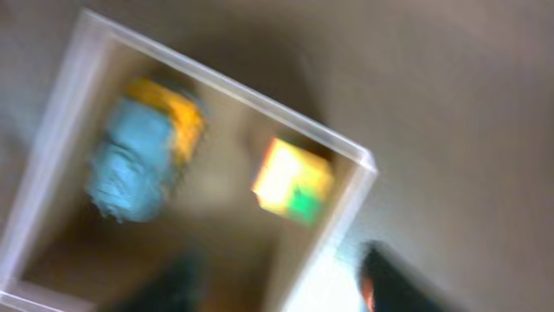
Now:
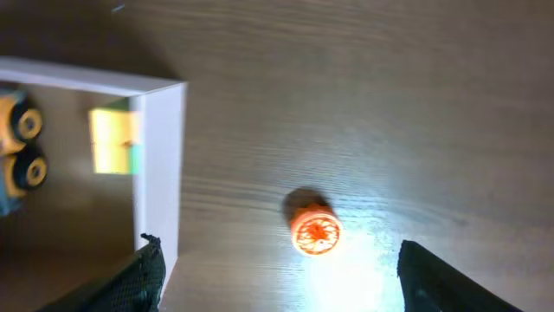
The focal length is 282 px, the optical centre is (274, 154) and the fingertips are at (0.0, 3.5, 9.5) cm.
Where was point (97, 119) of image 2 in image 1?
[278, 154]
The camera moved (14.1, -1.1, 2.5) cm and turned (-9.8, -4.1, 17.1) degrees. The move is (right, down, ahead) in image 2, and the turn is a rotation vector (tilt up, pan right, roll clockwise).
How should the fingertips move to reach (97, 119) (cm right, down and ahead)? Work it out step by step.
Match in image 1: (278, 154)
Lens distortion: small
With the camera's turn undone = (278, 154) rotated by (9.8, 4.1, -17.1) degrees = (291, 102)
Disparity in x = 291 - 97 = 194 px
Pixels from centre = 291 - 274 = 17 px
Depth = (focal length * move right - pixels from centre * move ahead) / disparity = (282 * 14.1 - 17 * 2.5) / 194 = (3976.2 - 42.5) / 194 = 3933.7 / 194 = 20.3 cm
Right of the camera: about -12.9 cm
Down from the camera: about -2.6 cm
Offset = (right, down, depth) - fingertips = (-12.9, -2.6, 20.3) - (0.0, 3.5, 9.5) = (-12.9, -6.1, 10.8) cm
If I closed now, would that point be between the fingertips? no
